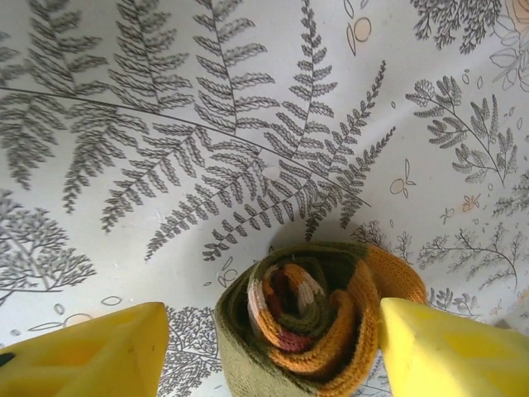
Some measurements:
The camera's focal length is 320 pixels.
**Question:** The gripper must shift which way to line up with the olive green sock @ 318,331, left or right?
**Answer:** Right

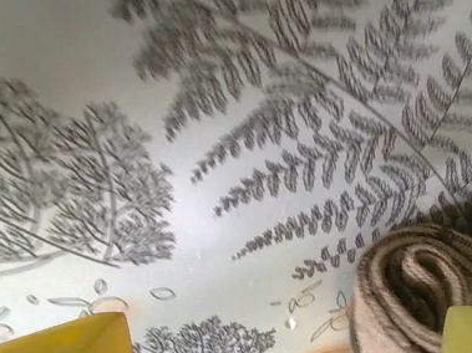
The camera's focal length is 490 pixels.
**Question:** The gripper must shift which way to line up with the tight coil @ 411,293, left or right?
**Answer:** Right

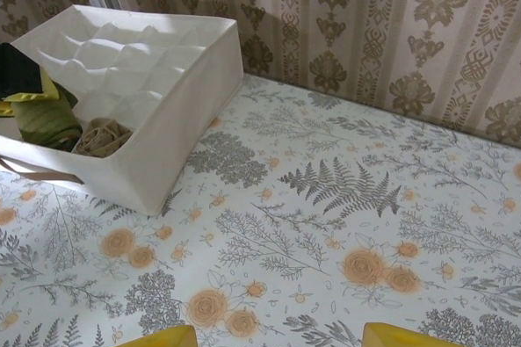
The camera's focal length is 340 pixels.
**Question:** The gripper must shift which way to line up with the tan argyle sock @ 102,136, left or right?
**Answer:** Left

